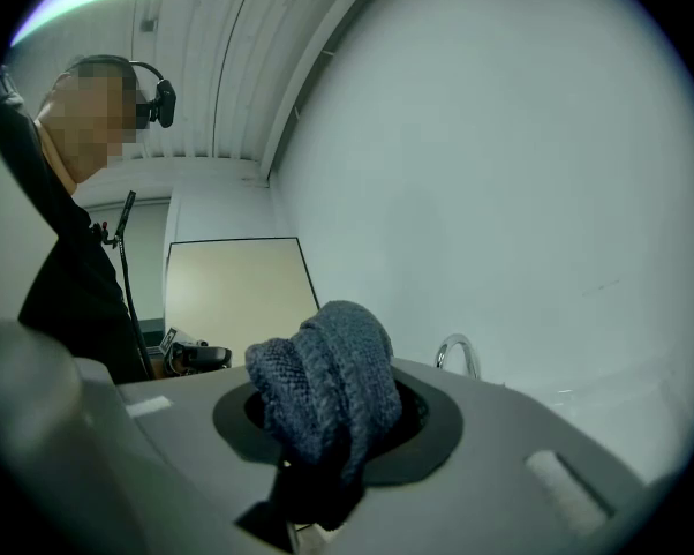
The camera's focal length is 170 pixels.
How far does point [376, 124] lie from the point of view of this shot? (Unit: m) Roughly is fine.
0.58 metres.
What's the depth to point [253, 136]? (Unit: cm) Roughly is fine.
133 centimetres.
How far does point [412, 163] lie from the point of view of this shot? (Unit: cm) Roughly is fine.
50 centimetres.
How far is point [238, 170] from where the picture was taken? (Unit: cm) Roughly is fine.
153 centimetres.
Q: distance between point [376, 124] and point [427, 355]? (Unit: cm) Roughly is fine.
93 centimetres.
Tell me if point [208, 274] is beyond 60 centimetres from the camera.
Yes.
